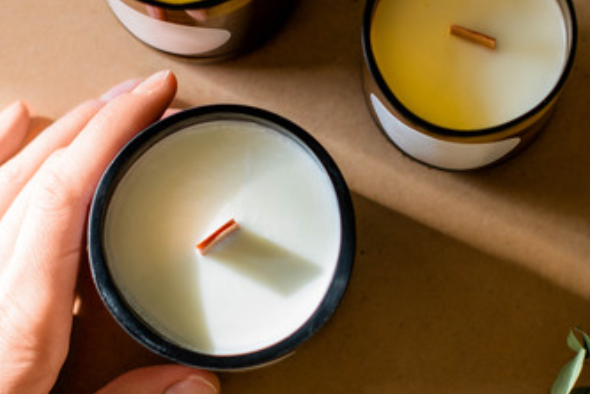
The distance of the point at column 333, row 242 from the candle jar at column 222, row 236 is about 0.035 m.
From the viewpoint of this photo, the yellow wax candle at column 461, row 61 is 0.454 m away.
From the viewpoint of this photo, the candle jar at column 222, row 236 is 0.438 m away.
